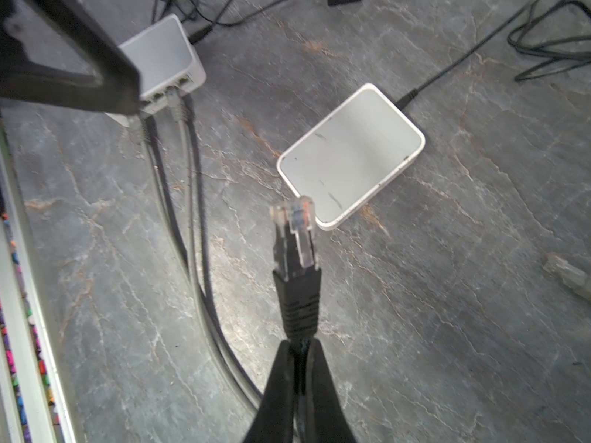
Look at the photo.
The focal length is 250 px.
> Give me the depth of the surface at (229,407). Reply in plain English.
Looking through the camera, the surface at (229,407) is about 200 millimeters away.
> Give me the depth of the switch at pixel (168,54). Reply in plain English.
Looking through the camera, the switch at pixel (168,54) is about 242 millimeters away.
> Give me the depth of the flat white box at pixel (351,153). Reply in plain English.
Looking through the camera, the flat white box at pixel (351,153) is about 195 millimeters away.
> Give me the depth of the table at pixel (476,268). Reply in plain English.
Looking through the camera, the table at pixel (476,268) is about 187 millimeters away.
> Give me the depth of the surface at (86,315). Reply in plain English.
Looking through the camera, the surface at (86,315) is about 234 millimeters away.
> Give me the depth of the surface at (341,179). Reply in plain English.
Looking through the camera, the surface at (341,179) is about 193 millimeters away.
